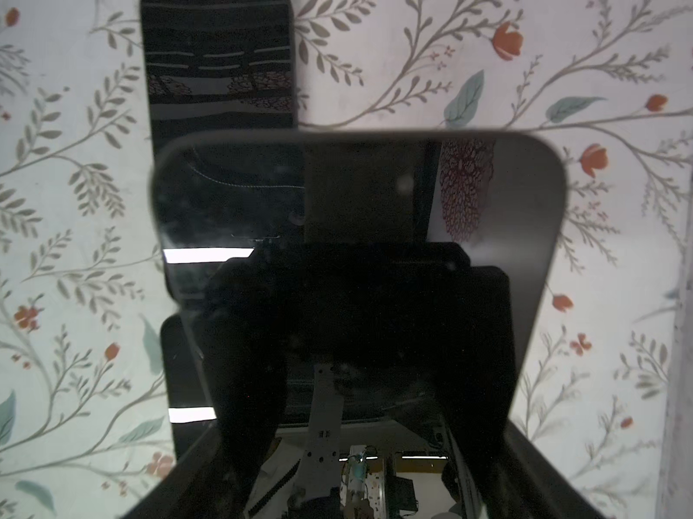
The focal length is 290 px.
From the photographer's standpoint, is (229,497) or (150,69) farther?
(150,69)

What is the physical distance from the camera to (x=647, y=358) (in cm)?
16.0

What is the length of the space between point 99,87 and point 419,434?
207mm

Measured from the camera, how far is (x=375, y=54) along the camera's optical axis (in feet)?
0.48

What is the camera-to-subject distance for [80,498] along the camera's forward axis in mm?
184

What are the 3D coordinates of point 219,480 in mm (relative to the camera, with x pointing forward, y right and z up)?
(70, -29, -47)

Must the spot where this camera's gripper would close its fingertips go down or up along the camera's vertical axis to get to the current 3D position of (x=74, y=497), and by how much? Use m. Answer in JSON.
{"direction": "down", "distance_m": 0.082}

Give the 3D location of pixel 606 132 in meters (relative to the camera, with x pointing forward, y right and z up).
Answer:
(0.145, 0.140, 0.064)

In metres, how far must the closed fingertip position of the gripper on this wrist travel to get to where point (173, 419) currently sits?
0.13

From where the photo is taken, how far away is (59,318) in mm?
171

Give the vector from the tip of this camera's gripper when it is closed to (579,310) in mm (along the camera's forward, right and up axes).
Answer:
(63, 128, 20)

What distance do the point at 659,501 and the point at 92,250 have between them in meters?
0.36

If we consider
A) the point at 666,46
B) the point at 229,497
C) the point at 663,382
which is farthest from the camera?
the point at 663,382

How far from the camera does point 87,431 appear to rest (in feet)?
0.59

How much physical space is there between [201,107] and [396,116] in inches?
3.84

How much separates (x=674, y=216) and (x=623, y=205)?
30mm

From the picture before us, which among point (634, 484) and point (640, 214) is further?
point (634, 484)

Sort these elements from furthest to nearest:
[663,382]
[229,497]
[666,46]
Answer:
[663,382], [666,46], [229,497]

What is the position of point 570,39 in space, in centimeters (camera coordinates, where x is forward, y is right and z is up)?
(14.0, 11.6, 10.7)

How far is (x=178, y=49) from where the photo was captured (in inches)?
5.63

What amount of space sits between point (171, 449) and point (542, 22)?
29.9cm

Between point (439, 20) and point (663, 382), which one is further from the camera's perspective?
point (663, 382)

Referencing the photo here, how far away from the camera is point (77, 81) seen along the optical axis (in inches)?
6.06

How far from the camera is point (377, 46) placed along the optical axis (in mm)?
145

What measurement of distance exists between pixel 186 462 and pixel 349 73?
0.518ft

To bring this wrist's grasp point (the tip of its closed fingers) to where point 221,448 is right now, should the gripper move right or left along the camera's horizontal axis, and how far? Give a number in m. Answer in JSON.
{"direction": "left", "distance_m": 0.034}

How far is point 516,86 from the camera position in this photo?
0.14 meters
